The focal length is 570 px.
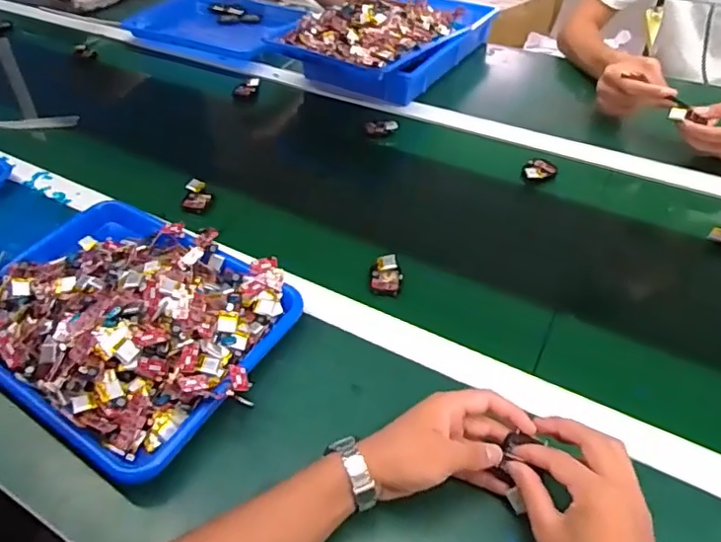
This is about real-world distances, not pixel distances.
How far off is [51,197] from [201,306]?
0.350 m

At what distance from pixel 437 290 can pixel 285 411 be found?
0.734ft

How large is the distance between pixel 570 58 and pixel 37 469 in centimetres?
100.2

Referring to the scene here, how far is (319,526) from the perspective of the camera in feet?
1.403

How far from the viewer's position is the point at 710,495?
0.482m

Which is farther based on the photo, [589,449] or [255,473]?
[255,473]

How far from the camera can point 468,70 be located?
1069 mm

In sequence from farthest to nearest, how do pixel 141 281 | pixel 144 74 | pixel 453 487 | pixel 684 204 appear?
1. pixel 144 74
2. pixel 684 204
3. pixel 141 281
4. pixel 453 487

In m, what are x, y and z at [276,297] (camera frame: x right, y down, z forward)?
(-0.090, 0.028, 0.596)

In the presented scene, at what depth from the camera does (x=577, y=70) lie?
102.3 cm

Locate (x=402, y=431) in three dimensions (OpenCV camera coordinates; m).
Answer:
(0.032, 0.125, 0.450)

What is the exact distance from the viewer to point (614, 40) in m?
1.531

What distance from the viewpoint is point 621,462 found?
0.424 meters

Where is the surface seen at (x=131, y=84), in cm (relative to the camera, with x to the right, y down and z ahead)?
(-48.9, -39.8, 116.5)

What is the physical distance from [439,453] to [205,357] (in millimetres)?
230

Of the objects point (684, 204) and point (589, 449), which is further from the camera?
point (684, 204)

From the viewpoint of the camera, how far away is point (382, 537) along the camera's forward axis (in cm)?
46.0

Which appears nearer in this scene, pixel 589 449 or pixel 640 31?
pixel 589 449

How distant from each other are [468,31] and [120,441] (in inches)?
33.26

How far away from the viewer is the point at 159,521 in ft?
1.571

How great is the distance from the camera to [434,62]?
923mm

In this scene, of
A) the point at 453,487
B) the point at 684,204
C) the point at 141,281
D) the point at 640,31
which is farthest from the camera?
the point at 640,31

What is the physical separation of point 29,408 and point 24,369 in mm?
36
